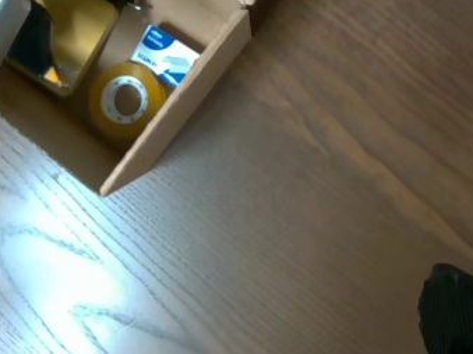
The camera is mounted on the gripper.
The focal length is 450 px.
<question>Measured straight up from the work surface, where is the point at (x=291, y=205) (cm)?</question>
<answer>It's 0.0 centimetres up.</answer>
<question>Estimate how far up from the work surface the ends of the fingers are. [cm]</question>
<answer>The drop is 25.3 centimetres.</answer>
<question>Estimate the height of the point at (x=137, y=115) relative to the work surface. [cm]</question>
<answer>It's 1.6 centimetres up.</answer>
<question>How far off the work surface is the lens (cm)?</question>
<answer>The camera is at 34.5 centimetres.</answer>
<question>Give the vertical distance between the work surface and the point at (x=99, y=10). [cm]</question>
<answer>It's 1.5 centimetres up.</answer>
